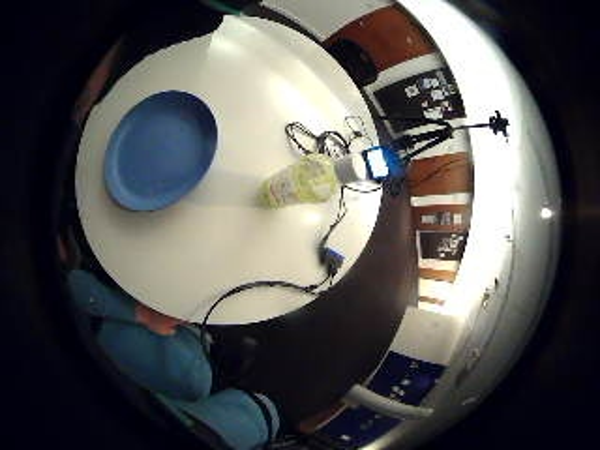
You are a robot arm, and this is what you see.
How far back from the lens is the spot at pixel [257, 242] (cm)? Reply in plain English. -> The z-distance from the camera to the spot at pixel [257, 242] is 27.4 cm.
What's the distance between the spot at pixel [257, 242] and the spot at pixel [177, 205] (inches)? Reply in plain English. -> Taking depth into account, the spot at pixel [257, 242] and the spot at pixel [177, 205] are 6.5 in apart.
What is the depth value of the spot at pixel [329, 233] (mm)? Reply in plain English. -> The estimated depth of the spot at pixel [329, 233] from the camera is 378 mm.
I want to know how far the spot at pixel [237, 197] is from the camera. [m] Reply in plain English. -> The z-distance from the camera to the spot at pixel [237, 197] is 0.250 m.
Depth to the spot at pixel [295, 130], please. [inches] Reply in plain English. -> Along the camera's viewing axis, the spot at pixel [295, 130] is 13.4 in out.
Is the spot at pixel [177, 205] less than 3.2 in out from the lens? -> No
